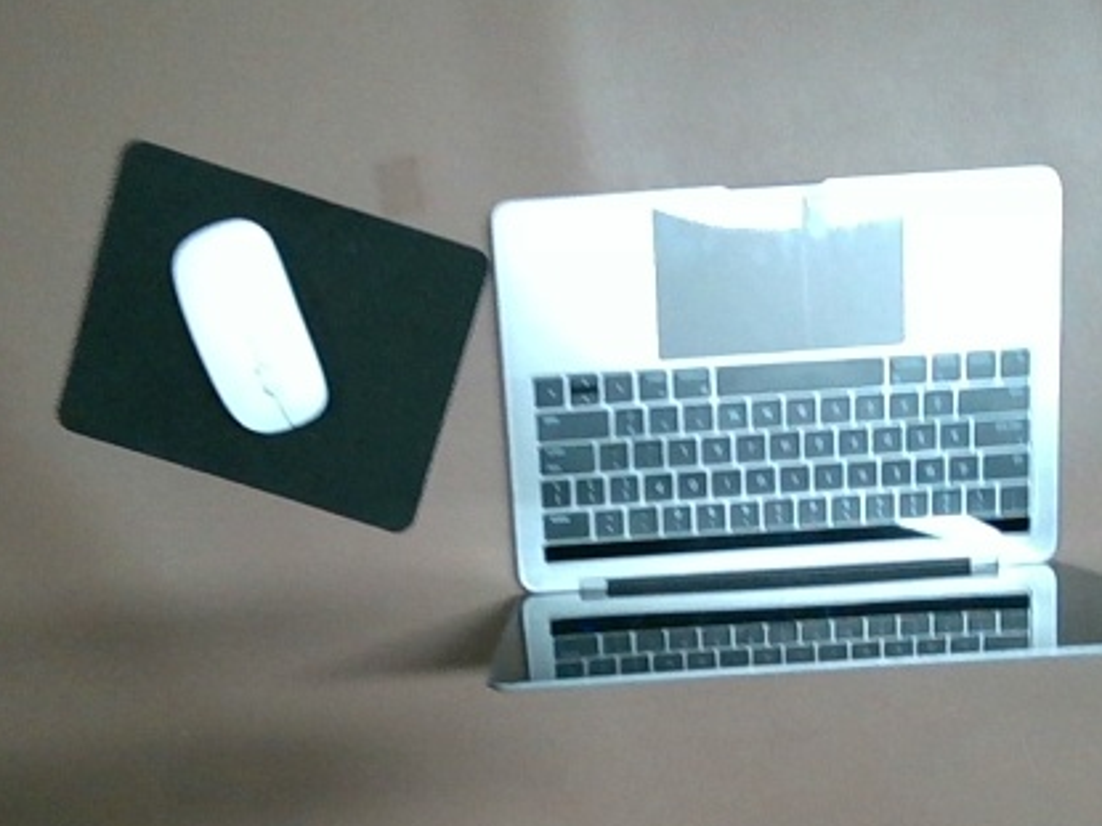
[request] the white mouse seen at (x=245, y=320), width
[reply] approximately 56 mm
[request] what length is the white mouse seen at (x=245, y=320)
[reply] approximately 111 mm
